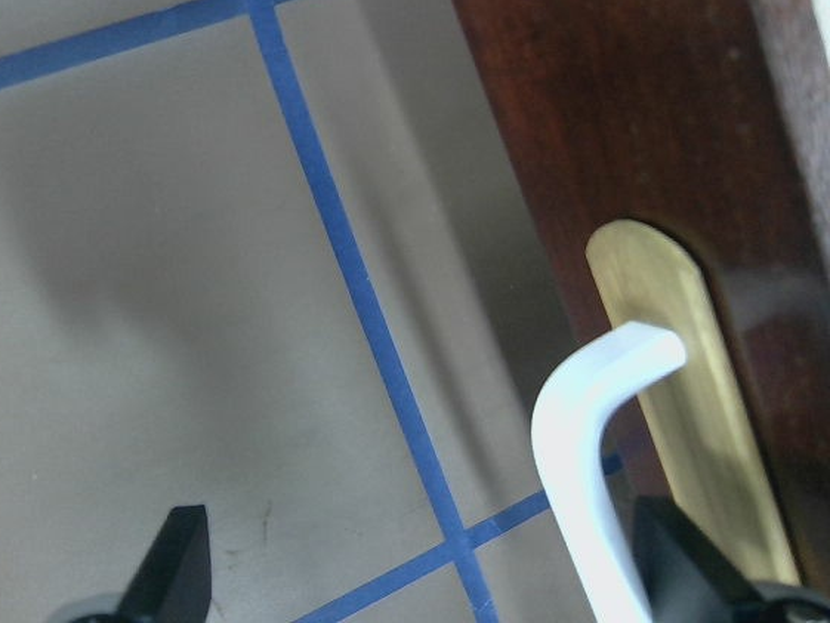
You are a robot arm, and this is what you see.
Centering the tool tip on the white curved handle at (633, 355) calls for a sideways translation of 0.045m right.
